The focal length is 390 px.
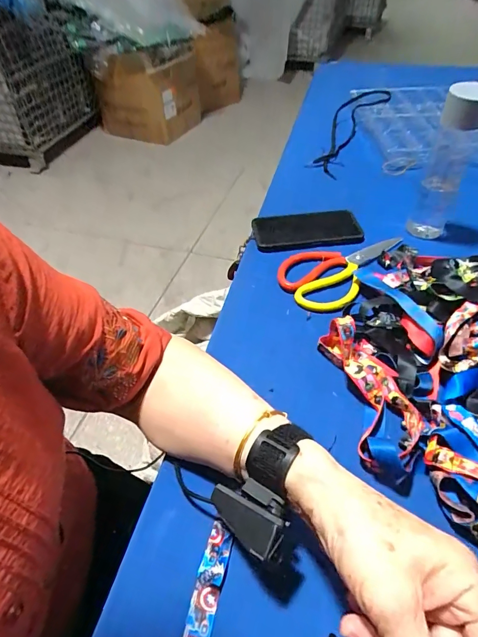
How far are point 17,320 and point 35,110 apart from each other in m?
2.179

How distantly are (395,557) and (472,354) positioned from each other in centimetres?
25.1

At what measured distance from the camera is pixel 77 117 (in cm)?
220.6

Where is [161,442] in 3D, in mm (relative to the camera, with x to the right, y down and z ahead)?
(-73, 116, 361)

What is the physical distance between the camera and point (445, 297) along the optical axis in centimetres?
45.7

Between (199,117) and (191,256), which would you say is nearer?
(191,256)

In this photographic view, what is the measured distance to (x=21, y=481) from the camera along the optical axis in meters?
0.254

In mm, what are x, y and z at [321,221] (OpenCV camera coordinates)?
(135, -158, 629)

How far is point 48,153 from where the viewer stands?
2194 mm

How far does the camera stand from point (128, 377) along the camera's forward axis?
0.347 metres

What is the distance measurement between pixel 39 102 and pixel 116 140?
61.1cm

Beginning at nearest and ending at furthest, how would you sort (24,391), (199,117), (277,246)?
(24,391) < (277,246) < (199,117)

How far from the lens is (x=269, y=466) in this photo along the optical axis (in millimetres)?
283

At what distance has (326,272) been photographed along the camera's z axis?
539 millimetres

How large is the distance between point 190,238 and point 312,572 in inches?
75.90

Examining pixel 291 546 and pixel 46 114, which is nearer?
pixel 291 546

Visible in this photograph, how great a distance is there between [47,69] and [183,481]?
7.512 ft

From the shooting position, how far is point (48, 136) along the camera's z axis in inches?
81.43

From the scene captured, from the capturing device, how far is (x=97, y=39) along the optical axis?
1939 mm

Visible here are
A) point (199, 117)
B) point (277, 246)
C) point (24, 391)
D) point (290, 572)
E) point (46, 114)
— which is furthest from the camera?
point (199, 117)

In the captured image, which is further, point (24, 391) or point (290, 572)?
point (290, 572)

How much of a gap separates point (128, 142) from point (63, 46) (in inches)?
24.43

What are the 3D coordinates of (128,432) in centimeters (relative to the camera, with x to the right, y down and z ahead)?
(-33.5, 34.5, 117.1)
